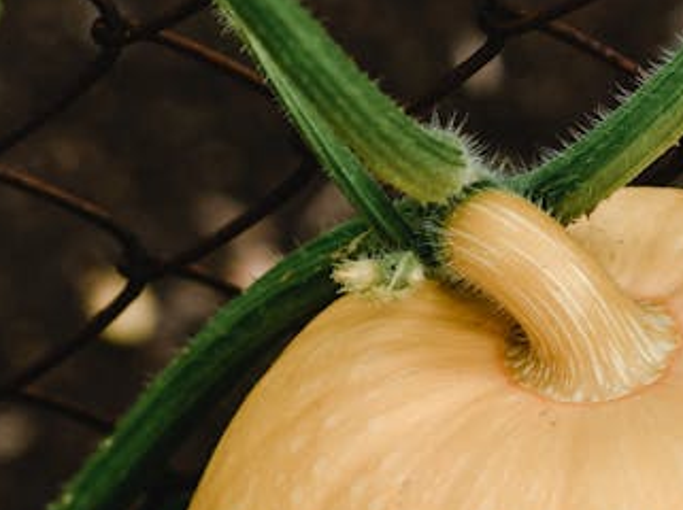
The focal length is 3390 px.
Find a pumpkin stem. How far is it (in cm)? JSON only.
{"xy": [558, 302], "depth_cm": 74.3}
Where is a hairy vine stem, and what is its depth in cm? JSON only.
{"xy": [279, 22], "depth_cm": 69.2}
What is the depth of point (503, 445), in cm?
74.0
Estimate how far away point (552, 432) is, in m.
0.743
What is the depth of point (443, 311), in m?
0.781
